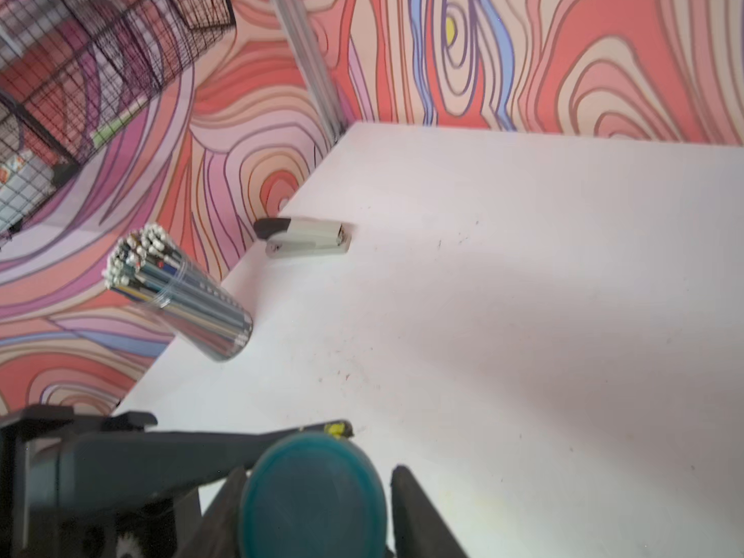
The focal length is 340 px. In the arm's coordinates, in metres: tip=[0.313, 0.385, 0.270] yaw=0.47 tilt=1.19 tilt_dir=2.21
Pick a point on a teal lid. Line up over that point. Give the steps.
Teal lid: pixel (310, 514)
Spot straight below the gripper: (325, 485)
Offset right in the image ≈ 0.004 m
Offset up in the image ≈ -0.009 m
Image right, in the arm's axes = (cos(yaw), sin(yaw)) = (cos(0.47), sin(0.47)) = (0.892, 0.453)
Image up, in the arm's axes = (-sin(yaw), cos(yaw)) = (-0.453, 0.892)
Move = offset right × image right + offset up × image up = 0.004 × (0.892, 0.453) + (-0.009) × (-0.453, 0.892) = (0.008, -0.006) m
Goal = tip + move = (0.313, 0.385) + (0.008, -0.006) = (0.321, 0.379) m
Distance to move = √(0.008² + (-0.006)²) = 0.010 m
Lined up already (within 0.02 m)? 0.010 < 0.02, so yes
